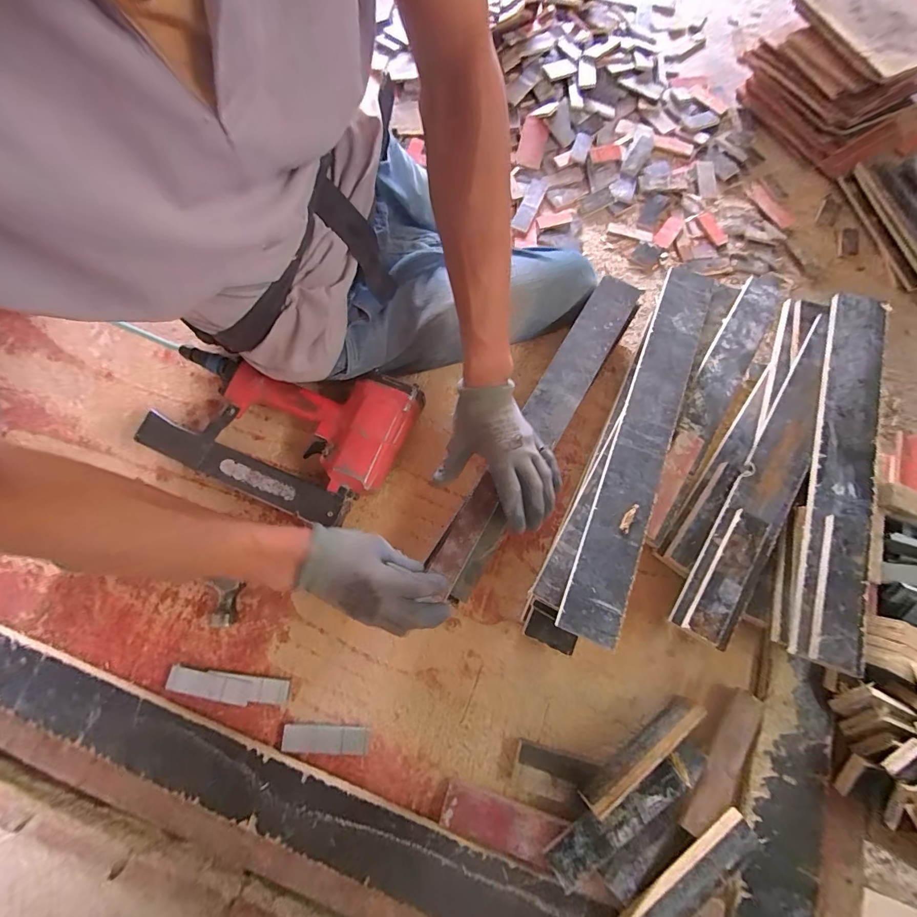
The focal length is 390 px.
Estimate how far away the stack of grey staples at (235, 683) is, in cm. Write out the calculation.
Endpoints: (165, 680), (289, 697)
Physical span ≈ 14.9 cm
Span in the image = √((289 − 165)² + (697 − 680)²) = 125 px
Distance from the camera = focal length × physical span ÷ span in the image = 390 × 14.9 ÷ 125 = 46.5 cm
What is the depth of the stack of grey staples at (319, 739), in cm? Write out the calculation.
Endpoints: (281, 738), (369, 740)
Physical span ≈ 10.4 cm
Span in the image = √((369 − 281)² + (740 − 738)²) = 88 px
Distance from the camera = focal length × physical span ÷ span in the image = 390 × 10.4 ÷ 88 = 46.1 cm
